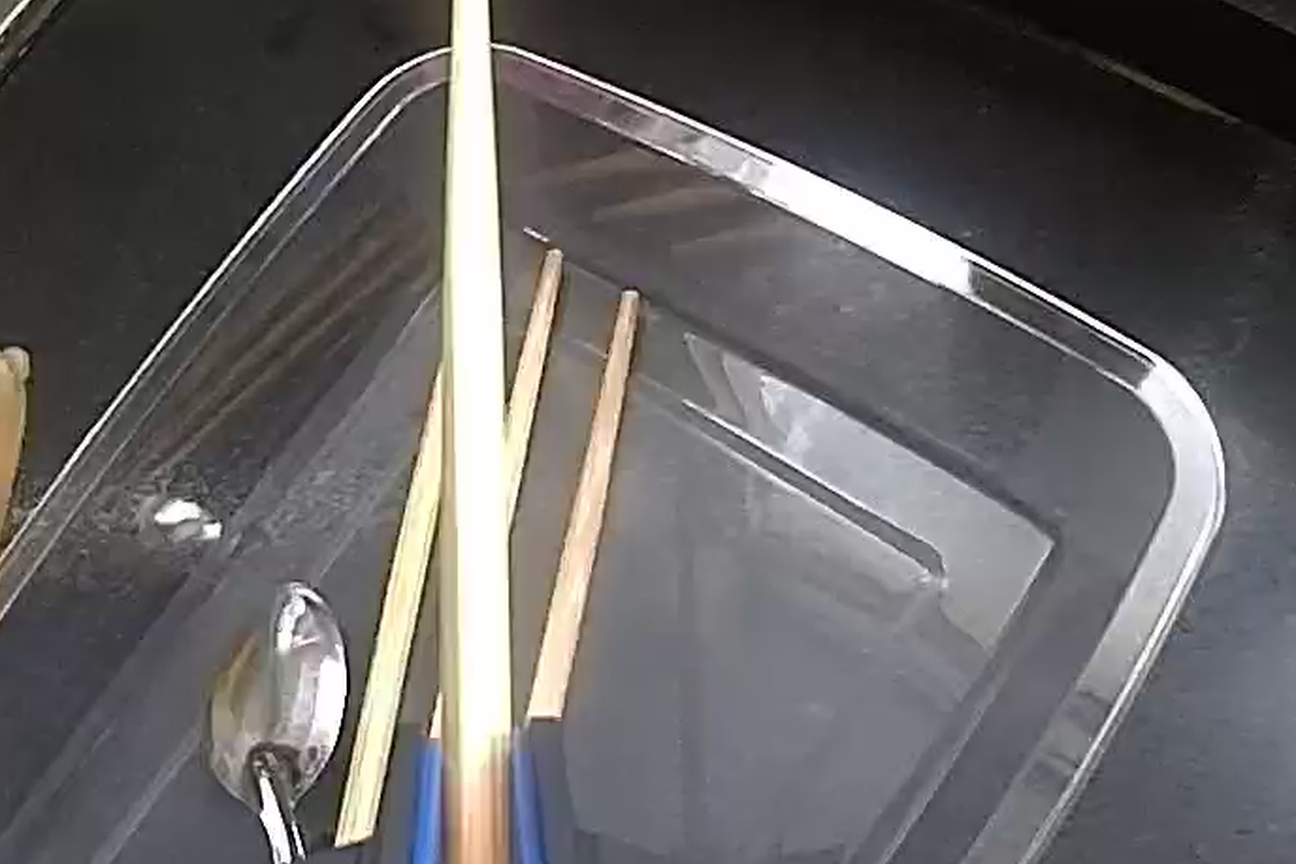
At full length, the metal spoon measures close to 5.1 cm.
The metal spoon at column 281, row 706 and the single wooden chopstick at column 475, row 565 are 12.6 cm apart.
